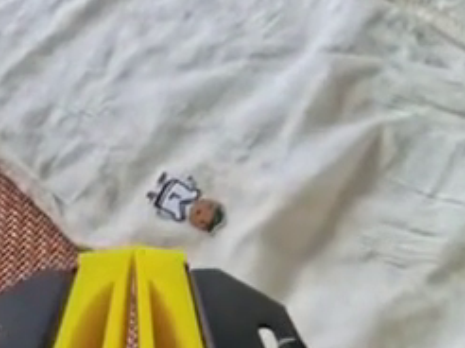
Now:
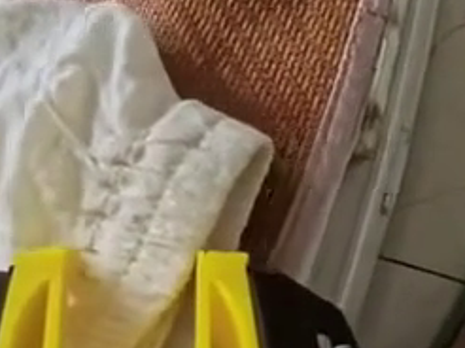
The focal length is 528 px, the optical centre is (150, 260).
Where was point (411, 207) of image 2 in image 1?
out of view
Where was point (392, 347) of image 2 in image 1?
out of view
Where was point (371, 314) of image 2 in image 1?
out of view
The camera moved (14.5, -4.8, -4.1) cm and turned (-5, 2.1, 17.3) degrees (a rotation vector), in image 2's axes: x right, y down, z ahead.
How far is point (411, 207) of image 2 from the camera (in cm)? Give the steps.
Match in image 1: out of view, so can't triangulate
Depth ~ 62.7 cm
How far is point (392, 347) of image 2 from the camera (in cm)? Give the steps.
Match in image 1: out of view, so can't triangulate
Depth ~ 60.7 cm
